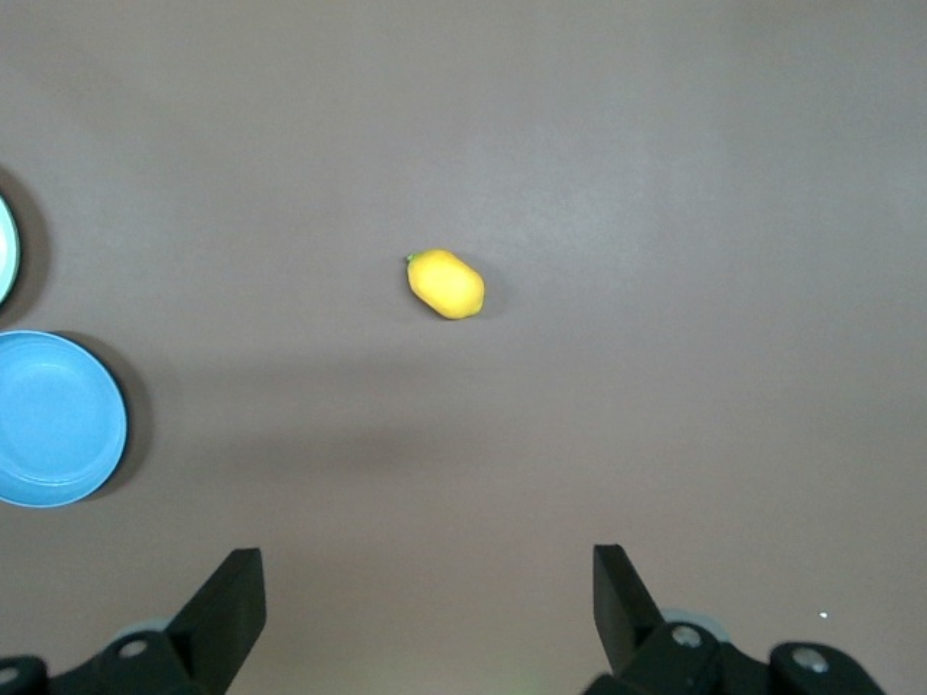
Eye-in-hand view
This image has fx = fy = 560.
What forward advance puts the fingertips level with the lemon? about 417 millimetres
Up or down in the image to point at the lemon? up
